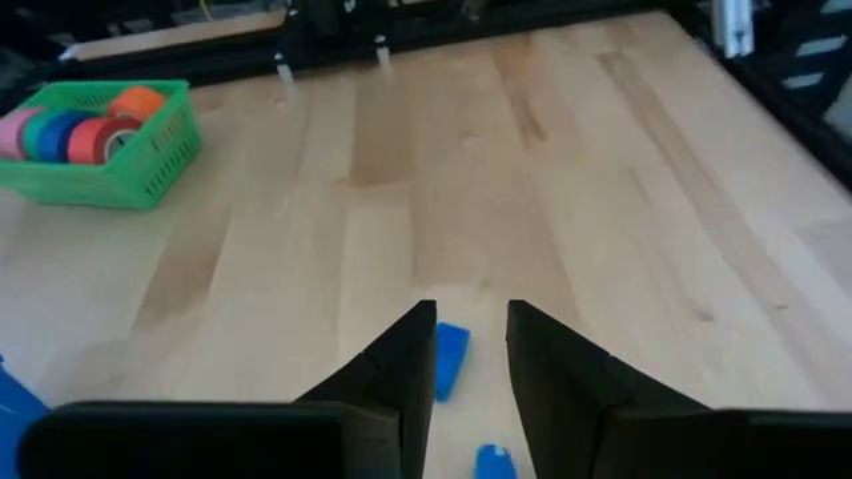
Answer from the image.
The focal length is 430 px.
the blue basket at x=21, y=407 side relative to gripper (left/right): left
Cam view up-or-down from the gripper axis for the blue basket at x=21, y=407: down
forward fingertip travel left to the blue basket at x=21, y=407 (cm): 7.9
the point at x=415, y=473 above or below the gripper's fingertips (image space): below
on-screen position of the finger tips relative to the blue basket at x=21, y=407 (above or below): above
